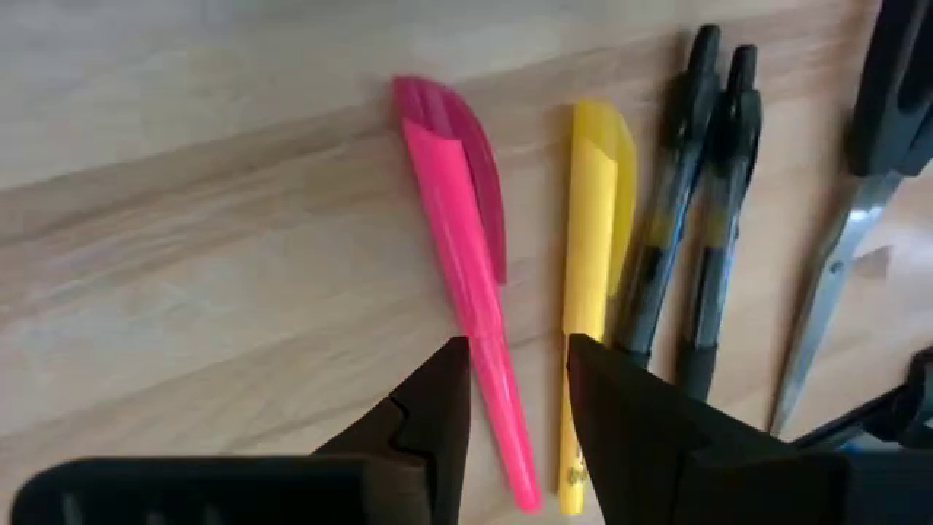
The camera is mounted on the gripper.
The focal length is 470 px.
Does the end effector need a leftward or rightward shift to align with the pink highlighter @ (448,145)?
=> left
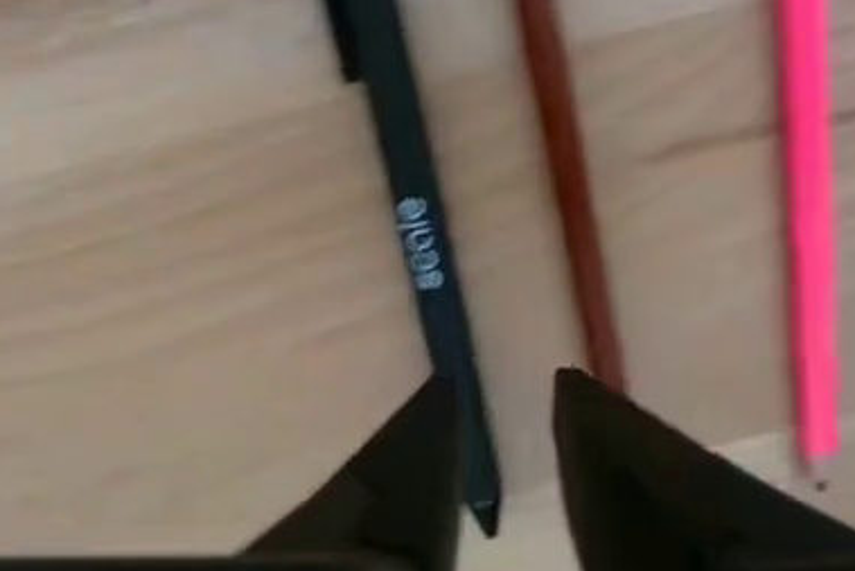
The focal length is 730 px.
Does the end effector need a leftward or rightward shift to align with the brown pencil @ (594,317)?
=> right
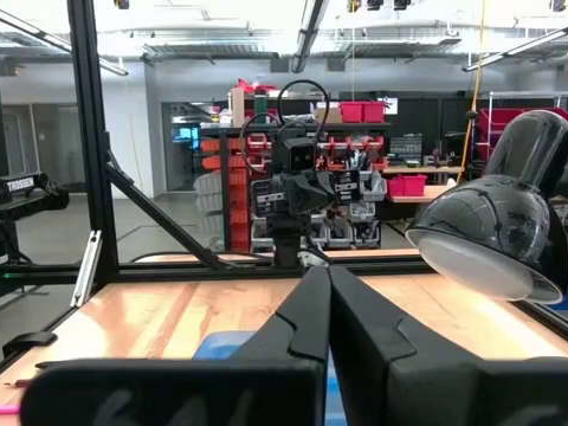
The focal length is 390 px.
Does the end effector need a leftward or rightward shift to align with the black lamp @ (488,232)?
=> right
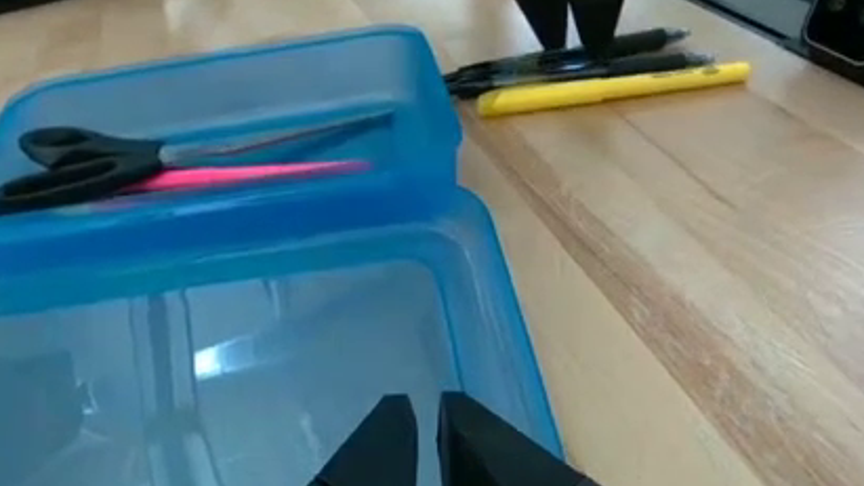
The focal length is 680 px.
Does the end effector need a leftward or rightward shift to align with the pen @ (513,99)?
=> right
